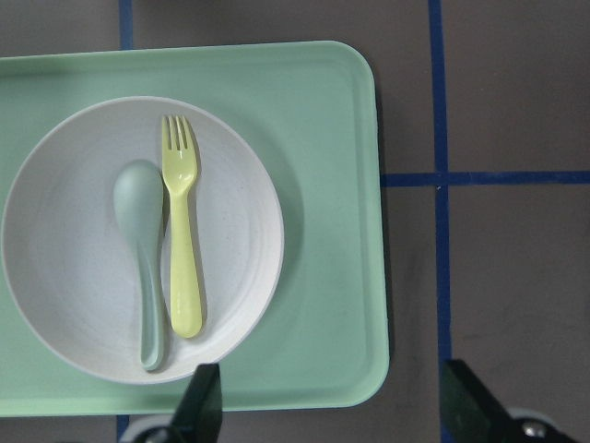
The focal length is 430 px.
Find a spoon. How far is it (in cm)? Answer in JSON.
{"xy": [138, 193], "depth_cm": 30.6}
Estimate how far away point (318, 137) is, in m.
0.32
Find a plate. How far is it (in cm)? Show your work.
Pixel: (70, 272)
Edges: (142, 97), (142, 383)
Apparent size = 383 − 97 = 286 px
Physical size ≈ 20.0 cm
Depth = focal length × physical size ÷ apparent size = 430 × 20.0 ÷ 286 = 30.1 cm
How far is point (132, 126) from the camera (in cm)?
31.2
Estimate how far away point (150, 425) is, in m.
0.32
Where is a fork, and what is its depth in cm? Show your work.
Pixel: (179, 156)
Edges: (179, 116), (185, 336)
Apparent size = √((185 − 179)² + (336 − 116)²) = 220 px
Physical size ≈ 15.9 cm
Depth = focal length × physical size ÷ apparent size = 430 × 15.9 ÷ 220 = 31.1 cm
